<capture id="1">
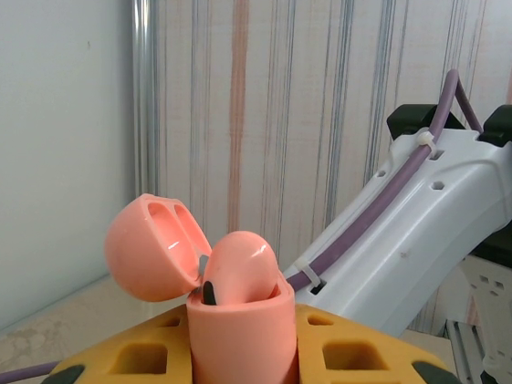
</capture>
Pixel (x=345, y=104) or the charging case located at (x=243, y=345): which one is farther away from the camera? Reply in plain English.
Of pixel (x=345, y=104) and the charging case located at (x=243, y=345), the one sitting further away is pixel (x=345, y=104).

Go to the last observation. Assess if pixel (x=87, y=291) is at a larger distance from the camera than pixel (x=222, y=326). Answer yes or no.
yes

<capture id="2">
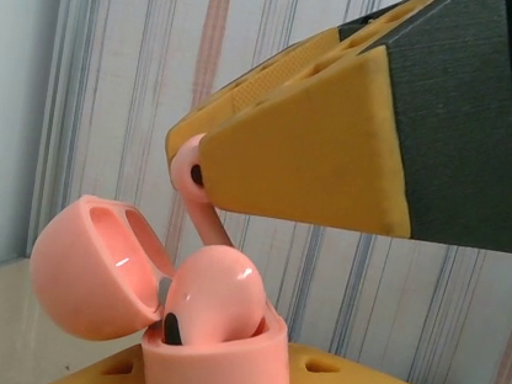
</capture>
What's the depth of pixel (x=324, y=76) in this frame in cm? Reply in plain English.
Pixel (x=324, y=76) has a depth from the camera of 8.8 centimeters.

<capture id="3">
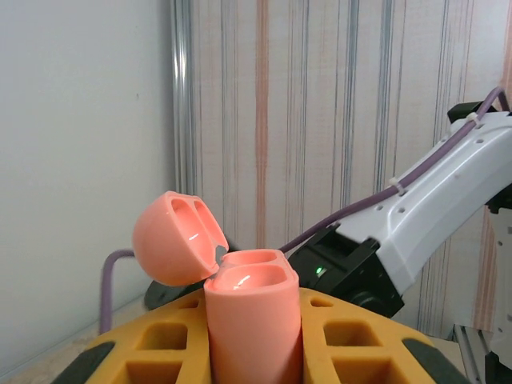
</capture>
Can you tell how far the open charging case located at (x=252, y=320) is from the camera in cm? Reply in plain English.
From the viewpoint of this photo, the open charging case located at (x=252, y=320) is 5.9 centimeters away.

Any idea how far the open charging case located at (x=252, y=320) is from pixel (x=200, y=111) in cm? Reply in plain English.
The segment joining the open charging case located at (x=252, y=320) and pixel (x=200, y=111) has a length of 89.8 centimeters.

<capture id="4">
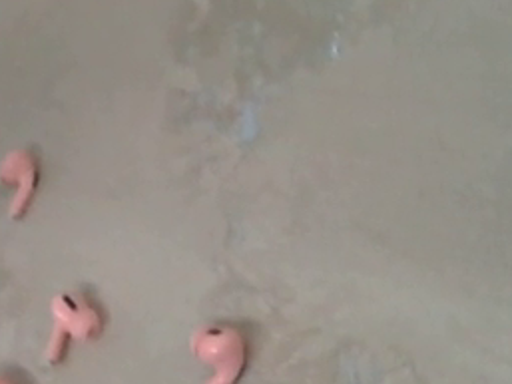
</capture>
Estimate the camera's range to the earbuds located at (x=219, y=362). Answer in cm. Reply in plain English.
The camera sees the earbuds located at (x=219, y=362) at a depth of 27.0 centimeters.

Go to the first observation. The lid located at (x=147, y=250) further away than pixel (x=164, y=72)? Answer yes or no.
no

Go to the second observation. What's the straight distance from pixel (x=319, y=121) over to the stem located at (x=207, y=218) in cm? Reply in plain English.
The segment joining pixel (x=319, y=121) and the stem located at (x=207, y=218) has a length of 3.4 centimeters.

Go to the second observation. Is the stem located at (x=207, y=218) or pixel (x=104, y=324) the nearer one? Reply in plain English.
Between the stem located at (x=207, y=218) and pixel (x=104, y=324), the lens is nearest to pixel (x=104, y=324).

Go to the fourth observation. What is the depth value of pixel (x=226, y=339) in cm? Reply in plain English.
Pixel (x=226, y=339) has a depth from the camera of 26.9 centimeters.

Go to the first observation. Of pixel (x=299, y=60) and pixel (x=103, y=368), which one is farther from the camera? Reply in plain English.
Comparing pixel (x=103, y=368) with pixel (x=299, y=60), the object at greater depth is pixel (x=299, y=60).

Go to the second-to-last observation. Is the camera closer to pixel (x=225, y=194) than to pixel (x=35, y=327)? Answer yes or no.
no

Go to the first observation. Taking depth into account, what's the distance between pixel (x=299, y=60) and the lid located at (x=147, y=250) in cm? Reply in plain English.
The Euclidean distance from pixel (x=299, y=60) to the lid located at (x=147, y=250) measures 73.2 centimeters.

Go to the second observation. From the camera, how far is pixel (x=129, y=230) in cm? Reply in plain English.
Relative to the camera, pixel (x=129, y=230) sits at a depth of 8.7 centimeters.

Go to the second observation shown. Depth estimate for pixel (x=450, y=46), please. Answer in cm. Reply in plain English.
The picture puts pixel (x=450, y=46) at a depth of 9.2 centimeters.

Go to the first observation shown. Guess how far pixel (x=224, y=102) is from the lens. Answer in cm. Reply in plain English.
From the lens, pixel (x=224, y=102) is about 81.6 centimeters away.

